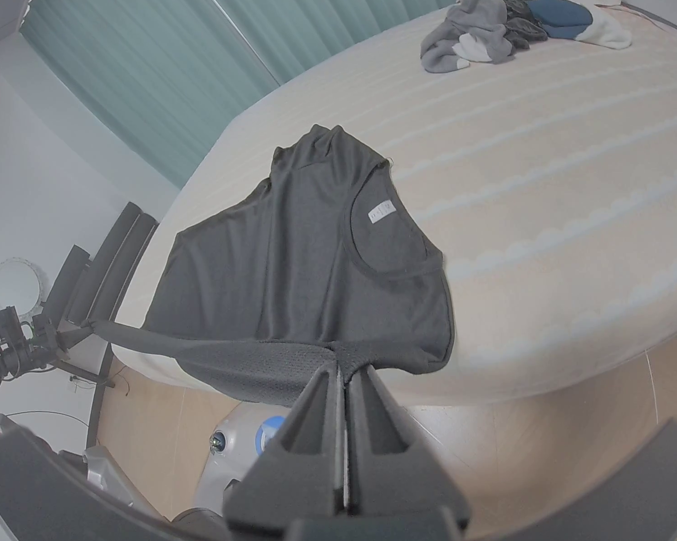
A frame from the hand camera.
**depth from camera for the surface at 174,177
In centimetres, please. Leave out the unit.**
211.3

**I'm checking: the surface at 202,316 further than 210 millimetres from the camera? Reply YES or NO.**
YES

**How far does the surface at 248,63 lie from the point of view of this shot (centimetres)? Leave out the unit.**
118.0

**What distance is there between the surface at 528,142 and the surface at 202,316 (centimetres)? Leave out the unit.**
51.8

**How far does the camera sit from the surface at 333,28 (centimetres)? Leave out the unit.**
98.2

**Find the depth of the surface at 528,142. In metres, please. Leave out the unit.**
0.202

